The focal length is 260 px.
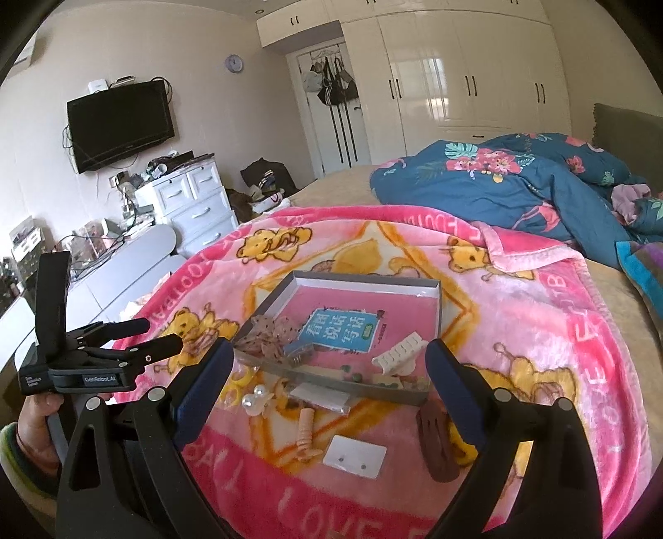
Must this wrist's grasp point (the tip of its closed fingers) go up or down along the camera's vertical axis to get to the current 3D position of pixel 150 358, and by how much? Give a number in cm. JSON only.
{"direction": "down", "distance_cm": 3.0}

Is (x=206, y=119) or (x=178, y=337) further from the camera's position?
(x=206, y=119)

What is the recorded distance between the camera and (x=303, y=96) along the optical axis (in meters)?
2.88

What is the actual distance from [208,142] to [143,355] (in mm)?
2201

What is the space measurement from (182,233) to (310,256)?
1.10m

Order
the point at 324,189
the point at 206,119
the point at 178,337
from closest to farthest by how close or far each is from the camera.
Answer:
the point at 178,337 → the point at 324,189 → the point at 206,119

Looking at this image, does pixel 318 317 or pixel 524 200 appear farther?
pixel 524 200

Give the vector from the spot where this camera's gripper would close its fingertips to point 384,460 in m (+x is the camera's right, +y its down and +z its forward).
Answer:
(0.059, 0.170, 0.089)

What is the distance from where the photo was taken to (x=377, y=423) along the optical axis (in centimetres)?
26.3

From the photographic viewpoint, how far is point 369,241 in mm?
658

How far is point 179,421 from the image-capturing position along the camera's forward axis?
0.200ft

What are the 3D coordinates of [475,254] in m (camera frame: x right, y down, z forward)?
(0.319, -0.038, 0.489)

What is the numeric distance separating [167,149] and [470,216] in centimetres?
192.3

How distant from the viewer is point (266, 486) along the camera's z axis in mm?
208

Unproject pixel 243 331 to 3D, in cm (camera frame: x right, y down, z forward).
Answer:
(-14.5, 9.9, 40.4)

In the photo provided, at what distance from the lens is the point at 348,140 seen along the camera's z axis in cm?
310.1

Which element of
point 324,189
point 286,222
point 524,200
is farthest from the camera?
point 324,189

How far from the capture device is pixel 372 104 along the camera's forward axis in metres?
2.22

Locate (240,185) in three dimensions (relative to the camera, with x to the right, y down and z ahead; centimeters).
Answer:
(-85.3, -83.9, 224.4)

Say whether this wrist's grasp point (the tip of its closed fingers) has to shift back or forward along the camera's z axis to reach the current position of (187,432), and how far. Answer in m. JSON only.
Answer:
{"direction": "back", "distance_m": 0.066}

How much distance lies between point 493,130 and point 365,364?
270.3 cm

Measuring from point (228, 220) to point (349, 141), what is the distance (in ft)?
7.30

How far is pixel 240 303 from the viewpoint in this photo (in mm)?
521

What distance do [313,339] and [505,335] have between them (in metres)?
0.31

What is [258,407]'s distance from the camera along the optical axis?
28.8 centimetres

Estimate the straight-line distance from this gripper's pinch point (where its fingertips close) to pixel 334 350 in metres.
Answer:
0.26

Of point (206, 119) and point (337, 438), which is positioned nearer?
point (337, 438)
